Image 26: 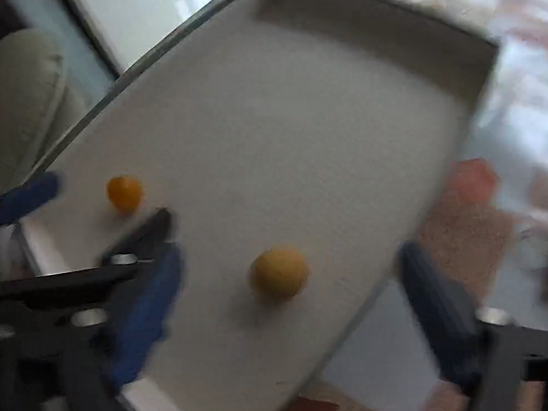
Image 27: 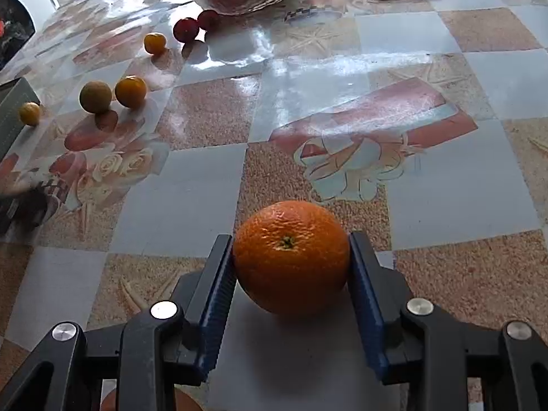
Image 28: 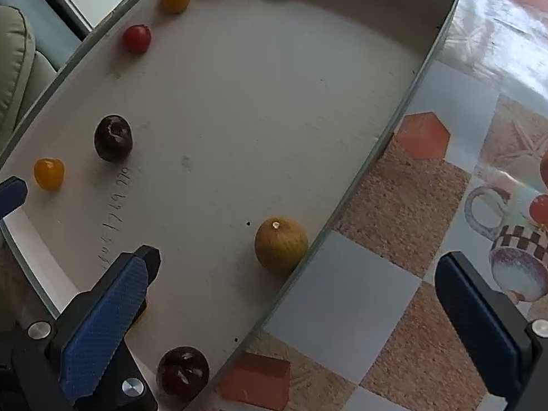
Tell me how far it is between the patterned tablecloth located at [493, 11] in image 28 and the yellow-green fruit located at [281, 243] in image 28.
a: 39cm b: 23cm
b
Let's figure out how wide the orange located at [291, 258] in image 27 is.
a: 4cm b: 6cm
a
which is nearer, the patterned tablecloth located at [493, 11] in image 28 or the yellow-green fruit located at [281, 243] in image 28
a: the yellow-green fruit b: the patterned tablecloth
a
